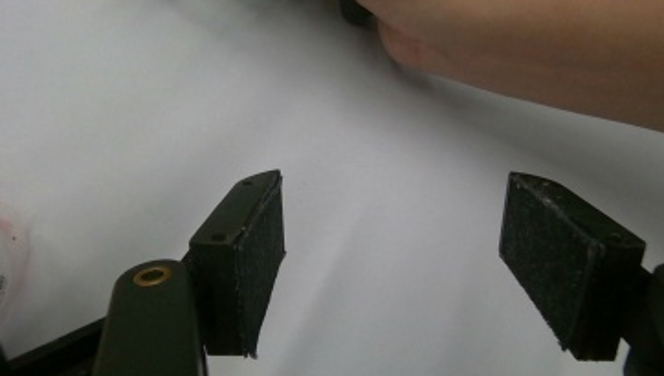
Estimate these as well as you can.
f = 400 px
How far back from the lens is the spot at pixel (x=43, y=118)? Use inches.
7.9 inches
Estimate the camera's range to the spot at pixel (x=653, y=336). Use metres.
0.062 metres
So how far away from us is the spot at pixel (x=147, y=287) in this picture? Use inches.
2.7 inches
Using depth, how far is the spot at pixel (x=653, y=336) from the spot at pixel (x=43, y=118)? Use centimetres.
24.5 centimetres
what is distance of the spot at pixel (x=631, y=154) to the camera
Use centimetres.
25.5 centimetres
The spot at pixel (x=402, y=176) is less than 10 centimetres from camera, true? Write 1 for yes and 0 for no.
0
